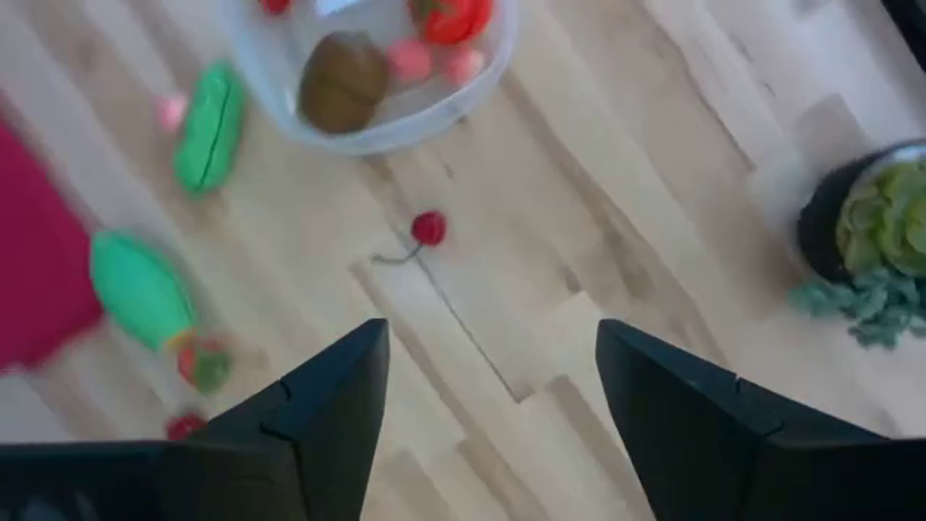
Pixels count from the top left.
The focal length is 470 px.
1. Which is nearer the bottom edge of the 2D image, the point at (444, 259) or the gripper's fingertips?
the gripper's fingertips
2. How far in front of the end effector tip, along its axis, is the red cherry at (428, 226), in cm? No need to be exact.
roughly 21 cm
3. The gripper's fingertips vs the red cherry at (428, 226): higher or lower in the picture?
lower
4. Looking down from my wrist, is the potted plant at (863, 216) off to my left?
nope
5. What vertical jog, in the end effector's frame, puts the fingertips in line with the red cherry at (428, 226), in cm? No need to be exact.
3 cm down
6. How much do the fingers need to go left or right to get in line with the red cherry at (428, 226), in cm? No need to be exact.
3 cm to the left
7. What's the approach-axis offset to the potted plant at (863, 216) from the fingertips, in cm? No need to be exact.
roughly 15 cm
